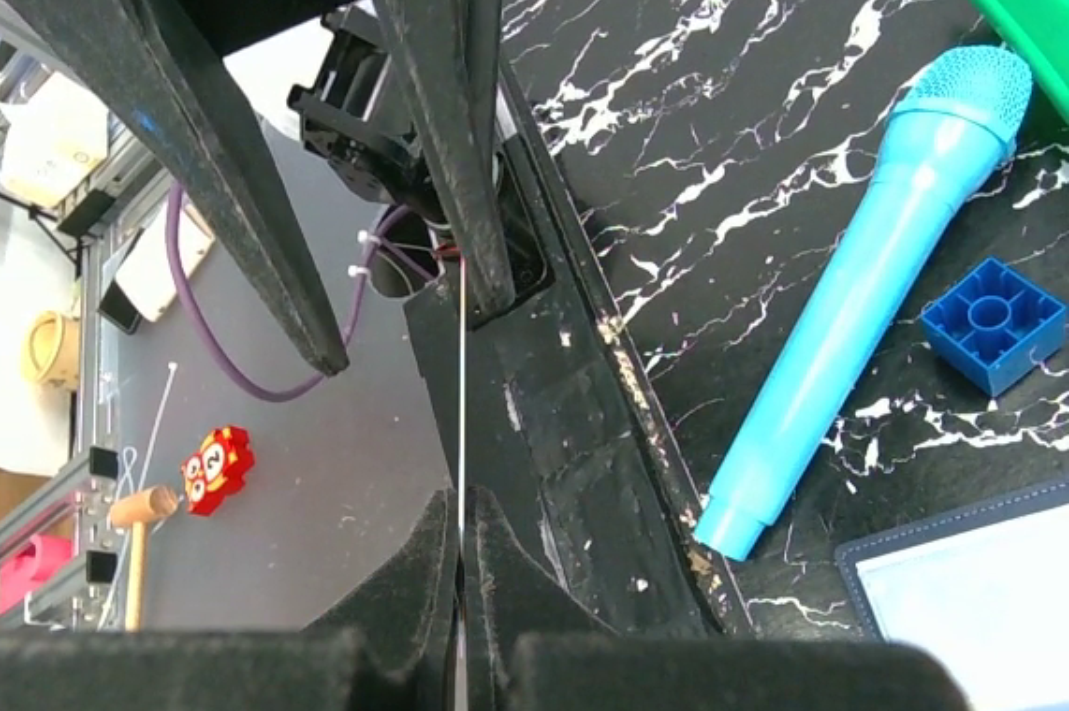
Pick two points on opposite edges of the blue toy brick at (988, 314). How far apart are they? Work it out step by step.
Actual size ~ 4.2 cm
Opposite edges: (961, 281), (1031, 367)
Size in the image = sqrt((1031 - 961)**2 + (367 - 281)**2) = 111 px
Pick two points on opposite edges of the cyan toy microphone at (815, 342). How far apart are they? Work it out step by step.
Actual size ~ 23.0 cm
Opposite edges: (694, 531), (1003, 51)
Size in the image = sqrt((1003 - 694)**2 + (531 - 51)**2) = 571 px
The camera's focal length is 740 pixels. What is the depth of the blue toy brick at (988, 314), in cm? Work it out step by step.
Depth = focal length * actual size / size in the image = 740 * 4.2 / 111 = 28.0 cm
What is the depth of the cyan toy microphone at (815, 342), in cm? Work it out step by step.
Depth = focal length * actual size / size in the image = 740 * 23.0 / 571 = 29.8 cm
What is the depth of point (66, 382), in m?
2.399
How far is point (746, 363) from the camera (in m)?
0.361
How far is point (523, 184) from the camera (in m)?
0.486
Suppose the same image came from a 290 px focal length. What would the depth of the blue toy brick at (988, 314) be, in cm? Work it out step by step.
Depth = focal length * actual size / size in the image = 290 * 4.2 / 111 = 11.0 cm
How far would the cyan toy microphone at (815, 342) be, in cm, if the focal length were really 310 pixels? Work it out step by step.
Depth = focal length * actual size / size in the image = 310 * 23.0 / 571 = 12.5 cm
